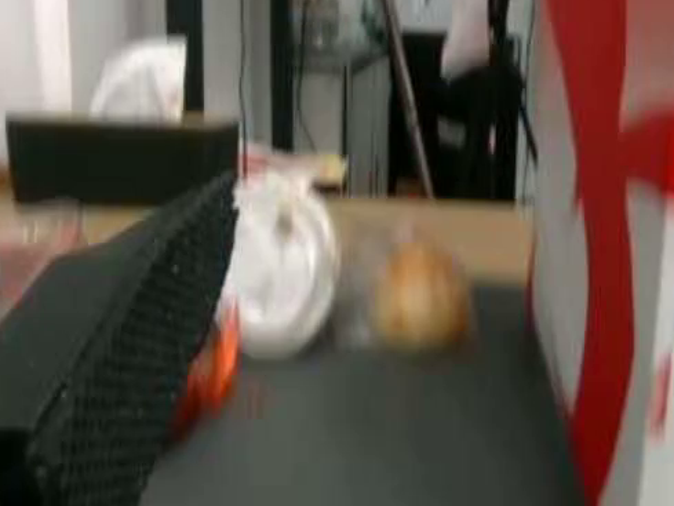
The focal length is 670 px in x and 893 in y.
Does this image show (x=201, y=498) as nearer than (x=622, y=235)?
No

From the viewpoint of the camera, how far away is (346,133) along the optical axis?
76.43 inches

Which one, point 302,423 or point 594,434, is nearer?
point 594,434

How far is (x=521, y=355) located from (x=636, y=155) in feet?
0.773

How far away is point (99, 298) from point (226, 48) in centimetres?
117.5

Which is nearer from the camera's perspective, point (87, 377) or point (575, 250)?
point (87, 377)

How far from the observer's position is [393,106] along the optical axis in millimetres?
2839

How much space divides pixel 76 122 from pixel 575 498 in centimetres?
64.4

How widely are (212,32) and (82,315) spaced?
3.630ft

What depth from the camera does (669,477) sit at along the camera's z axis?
22.4 cm

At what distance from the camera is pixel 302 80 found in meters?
1.864

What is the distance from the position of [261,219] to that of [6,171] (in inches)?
21.90

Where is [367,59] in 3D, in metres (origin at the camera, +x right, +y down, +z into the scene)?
(0.101, -0.475, 2.178)

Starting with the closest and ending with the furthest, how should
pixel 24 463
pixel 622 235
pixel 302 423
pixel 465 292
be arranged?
pixel 24 463 → pixel 622 235 → pixel 302 423 → pixel 465 292

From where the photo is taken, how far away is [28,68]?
2.814 feet

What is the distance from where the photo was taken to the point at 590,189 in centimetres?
28.1

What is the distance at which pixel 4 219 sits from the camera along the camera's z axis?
2.543 feet

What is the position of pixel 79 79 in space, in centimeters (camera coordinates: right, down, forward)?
(-32.7, -17.1, 91.9)

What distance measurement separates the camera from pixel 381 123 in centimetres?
262.1

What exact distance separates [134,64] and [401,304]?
1.605 ft

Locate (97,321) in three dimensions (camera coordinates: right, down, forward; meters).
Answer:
(-0.028, 0.006, 0.087)

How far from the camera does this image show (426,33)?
9.001 ft

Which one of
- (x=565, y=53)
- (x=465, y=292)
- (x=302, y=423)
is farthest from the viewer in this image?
(x=465, y=292)
